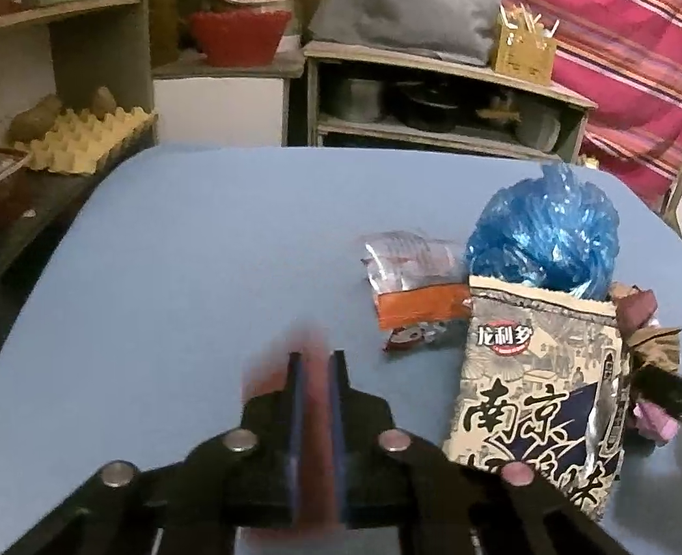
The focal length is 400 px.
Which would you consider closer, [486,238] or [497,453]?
[497,453]

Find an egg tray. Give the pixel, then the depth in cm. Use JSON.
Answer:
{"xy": [92, 137], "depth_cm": 62.0}

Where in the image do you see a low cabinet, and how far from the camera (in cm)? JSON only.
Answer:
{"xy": [444, 104], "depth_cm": 95.6}

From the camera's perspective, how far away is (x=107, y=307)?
0.800 feet

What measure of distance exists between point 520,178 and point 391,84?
65.8 cm

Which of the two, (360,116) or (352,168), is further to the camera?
(360,116)

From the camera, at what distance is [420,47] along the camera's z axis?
89.6cm

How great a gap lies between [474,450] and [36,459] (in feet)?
0.714

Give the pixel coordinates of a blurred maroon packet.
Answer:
[315,456]

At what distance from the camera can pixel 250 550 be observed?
14.4 centimetres

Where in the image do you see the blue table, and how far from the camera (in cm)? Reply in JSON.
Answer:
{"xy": [157, 286], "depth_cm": 26.5}

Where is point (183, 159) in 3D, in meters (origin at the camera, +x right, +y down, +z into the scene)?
(-0.180, -0.135, 0.423)

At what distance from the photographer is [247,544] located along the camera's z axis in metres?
0.147

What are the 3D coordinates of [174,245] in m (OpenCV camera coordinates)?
(-0.134, -0.025, 0.302)

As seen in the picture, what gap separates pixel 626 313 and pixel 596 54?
1.456 meters

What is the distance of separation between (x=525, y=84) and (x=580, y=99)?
170mm

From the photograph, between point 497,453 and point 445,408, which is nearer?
point 497,453

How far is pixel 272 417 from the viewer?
86mm

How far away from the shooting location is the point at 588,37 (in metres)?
1.036

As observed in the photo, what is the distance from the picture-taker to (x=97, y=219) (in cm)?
32.4

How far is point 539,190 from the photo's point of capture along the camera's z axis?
8.37 inches
